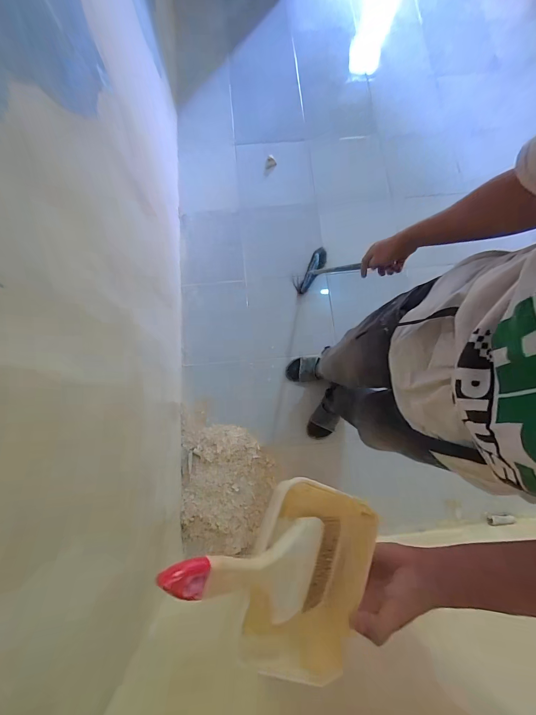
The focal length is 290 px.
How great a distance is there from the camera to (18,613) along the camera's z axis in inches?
25.45

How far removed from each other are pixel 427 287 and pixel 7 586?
1099 mm

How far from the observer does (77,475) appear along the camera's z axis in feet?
3.02

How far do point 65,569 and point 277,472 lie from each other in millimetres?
748

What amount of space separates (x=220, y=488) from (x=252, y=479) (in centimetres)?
13.4

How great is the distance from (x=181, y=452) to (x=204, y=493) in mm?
191

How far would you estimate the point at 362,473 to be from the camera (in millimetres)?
1263

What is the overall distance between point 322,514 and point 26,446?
94.7 cm

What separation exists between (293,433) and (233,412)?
0.899 feet

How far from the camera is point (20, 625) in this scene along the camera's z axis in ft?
2.07

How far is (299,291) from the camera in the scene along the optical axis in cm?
136.6

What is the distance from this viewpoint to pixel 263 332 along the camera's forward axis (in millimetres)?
1474

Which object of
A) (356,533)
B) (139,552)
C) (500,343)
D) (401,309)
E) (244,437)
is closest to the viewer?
(500,343)

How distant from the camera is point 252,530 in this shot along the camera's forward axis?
118.1 cm

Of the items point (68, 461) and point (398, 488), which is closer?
point (68, 461)

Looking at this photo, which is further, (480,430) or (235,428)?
(235,428)

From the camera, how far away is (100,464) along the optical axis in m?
0.97

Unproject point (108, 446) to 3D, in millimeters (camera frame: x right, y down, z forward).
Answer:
(-558, 313, 1010)

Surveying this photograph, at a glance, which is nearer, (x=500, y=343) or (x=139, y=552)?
(x=500, y=343)

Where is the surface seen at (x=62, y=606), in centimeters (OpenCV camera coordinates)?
(-49.5, 60.0, 69.5)

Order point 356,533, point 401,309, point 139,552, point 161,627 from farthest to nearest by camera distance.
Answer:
point 139,552, point 161,627, point 401,309, point 356,533

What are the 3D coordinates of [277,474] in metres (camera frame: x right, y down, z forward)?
(0.042, 0.497, 1.230)

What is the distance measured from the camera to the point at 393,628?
0.952 feet
